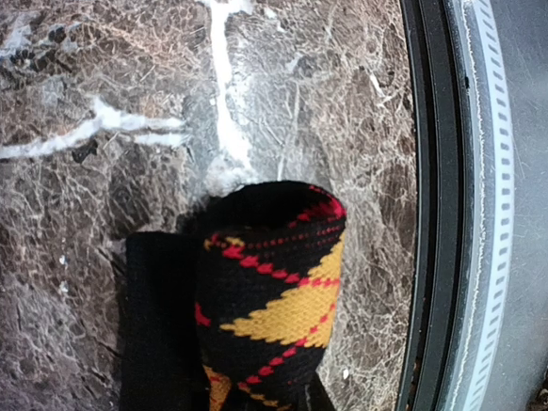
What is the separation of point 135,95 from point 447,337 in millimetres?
209

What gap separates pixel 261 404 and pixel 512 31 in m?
0.34

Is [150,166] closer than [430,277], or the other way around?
[150,166]

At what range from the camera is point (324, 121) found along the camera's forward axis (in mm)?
121

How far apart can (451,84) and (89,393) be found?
0.23m

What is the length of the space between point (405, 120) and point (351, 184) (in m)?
0.05

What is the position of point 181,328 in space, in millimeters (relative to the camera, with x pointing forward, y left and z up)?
(90, 28, -37)

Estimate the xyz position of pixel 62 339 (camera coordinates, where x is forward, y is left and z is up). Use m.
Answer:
(0.081, 0.067, -0.042)

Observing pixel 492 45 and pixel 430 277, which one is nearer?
pixel 430 277

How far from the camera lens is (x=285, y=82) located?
0.371 feet

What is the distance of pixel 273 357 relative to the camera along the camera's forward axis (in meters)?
0.07

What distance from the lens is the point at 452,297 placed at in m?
0.17

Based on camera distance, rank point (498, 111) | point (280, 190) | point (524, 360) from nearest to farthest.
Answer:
point (280, 190)
point (498, 111)
point (524, 360)

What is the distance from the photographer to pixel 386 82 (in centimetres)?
13.7

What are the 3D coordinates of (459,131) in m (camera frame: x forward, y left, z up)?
(0.166, -0.109, 0.044)

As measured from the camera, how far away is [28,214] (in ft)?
0.25

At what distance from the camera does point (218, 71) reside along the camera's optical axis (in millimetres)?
101

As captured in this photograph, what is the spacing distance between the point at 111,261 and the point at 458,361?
217 mm

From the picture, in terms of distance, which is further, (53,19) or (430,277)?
(430,277)

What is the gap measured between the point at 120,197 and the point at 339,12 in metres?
0.12

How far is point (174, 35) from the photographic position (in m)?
0.09

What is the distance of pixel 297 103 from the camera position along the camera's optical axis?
11.5cm

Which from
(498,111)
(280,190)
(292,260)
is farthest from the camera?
(498,111)
